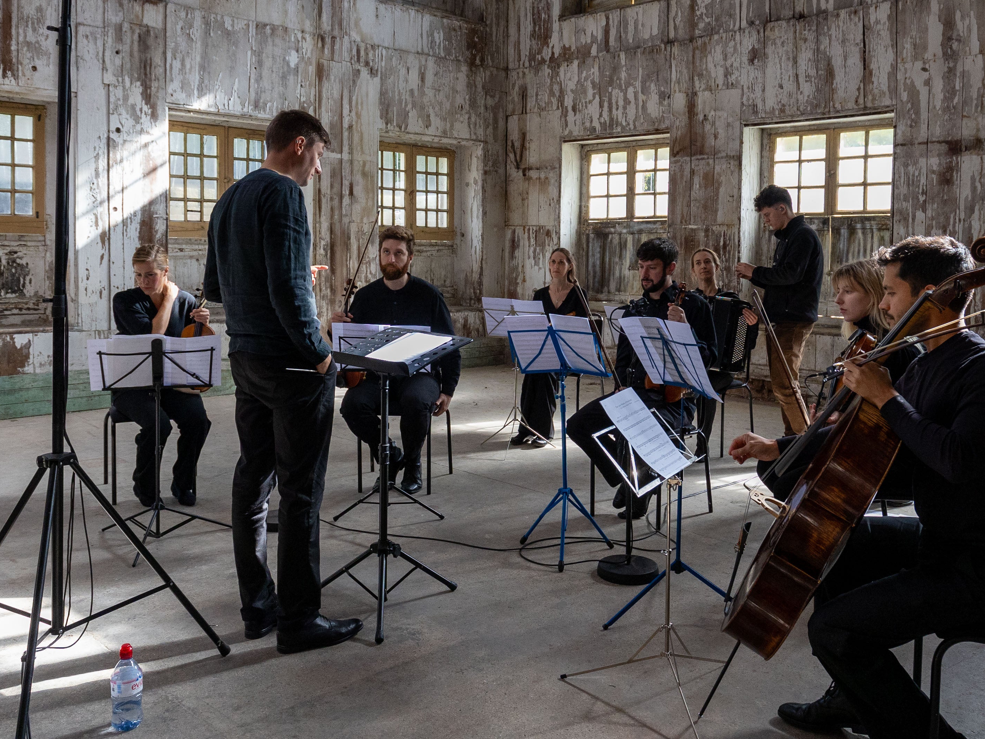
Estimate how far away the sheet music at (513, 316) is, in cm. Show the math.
Edges: (484, 316), (545, 316)
Actual span ≈ 37.8 cm
Span in pixels = 545 − 484 = 61 px
Focal length ≈ 990 px
Distance from the camera = focal length × actual span / span in pixels = 990 × 37.8 / 61 = 613.5 cm
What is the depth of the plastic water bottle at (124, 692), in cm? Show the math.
Edges: (126, 643), (126, 730)
Actual span ≈ 26.0 cm
Span in pixels = 730 − 643 = 87 px
Distance from the camera = focal length × actual span / span in pixels = 990 × 26.0 / 87 = 295.9 cm
